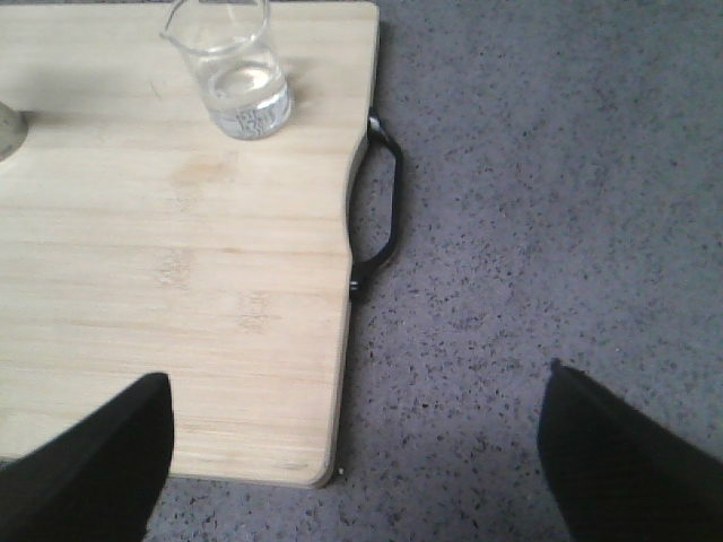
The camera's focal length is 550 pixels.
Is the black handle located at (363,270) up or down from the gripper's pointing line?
Down.
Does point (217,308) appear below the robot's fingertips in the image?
No.
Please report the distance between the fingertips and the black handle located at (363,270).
Approximately 150 mm.
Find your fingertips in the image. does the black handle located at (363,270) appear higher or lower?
Higher.
